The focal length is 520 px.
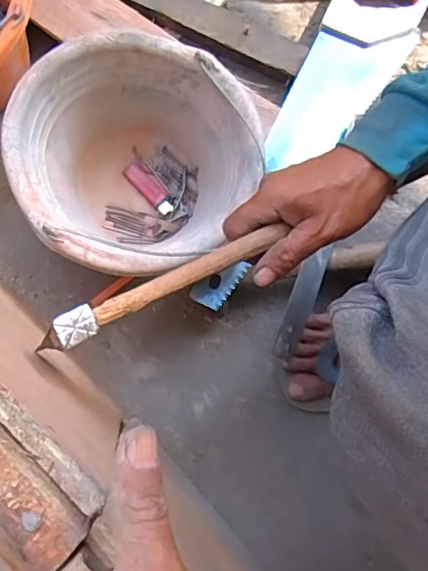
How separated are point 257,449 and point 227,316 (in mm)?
163

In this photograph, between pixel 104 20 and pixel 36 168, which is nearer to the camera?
pixel 36 168

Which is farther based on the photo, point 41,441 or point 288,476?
point 288,476

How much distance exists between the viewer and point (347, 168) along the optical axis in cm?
37.0

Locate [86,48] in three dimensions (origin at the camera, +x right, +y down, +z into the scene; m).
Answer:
(-0.133, -0.246, 0.518)

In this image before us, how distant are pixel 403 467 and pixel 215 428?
1.496 ft

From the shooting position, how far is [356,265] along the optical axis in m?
0.62

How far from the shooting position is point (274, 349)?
574 mm

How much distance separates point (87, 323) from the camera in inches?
13.24

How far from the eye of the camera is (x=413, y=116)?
14.35 inches

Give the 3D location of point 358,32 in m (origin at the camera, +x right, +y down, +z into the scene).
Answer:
(0.189, -0.334, 0.689)

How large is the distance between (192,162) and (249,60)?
6.14 inches

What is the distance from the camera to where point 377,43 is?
2.245 feet

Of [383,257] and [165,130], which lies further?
[165,130]

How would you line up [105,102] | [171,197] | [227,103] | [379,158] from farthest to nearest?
[171,197] > [105,102] > [227,103] > [379,158]

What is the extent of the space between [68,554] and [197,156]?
523 millimetres

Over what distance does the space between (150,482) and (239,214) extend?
0.760 ft

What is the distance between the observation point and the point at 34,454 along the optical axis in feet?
0.78

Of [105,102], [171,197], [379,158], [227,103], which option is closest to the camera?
[379,158]

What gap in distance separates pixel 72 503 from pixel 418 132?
0.31 metres

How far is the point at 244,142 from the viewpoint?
0.53 m

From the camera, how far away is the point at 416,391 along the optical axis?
22.2cm

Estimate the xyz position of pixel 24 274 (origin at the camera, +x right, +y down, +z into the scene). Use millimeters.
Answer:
(-243, -14, 649)
